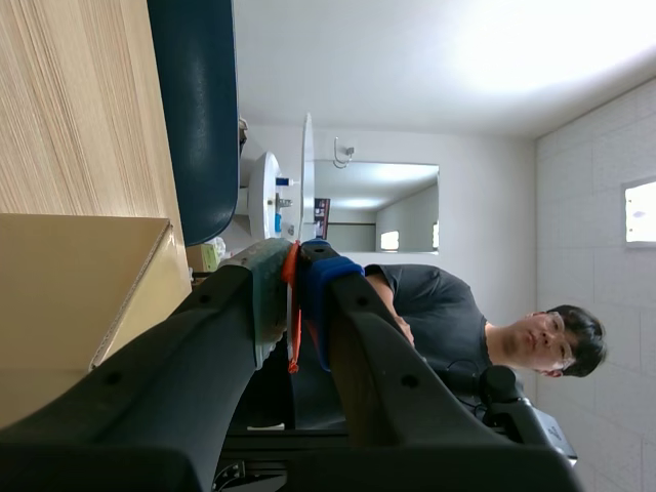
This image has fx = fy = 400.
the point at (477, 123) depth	2.59 m.
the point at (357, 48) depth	1.79 m.
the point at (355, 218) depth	3.13 m.
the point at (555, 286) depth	2.60 m.
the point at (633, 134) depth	2.01 m.
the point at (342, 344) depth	0.09 m.
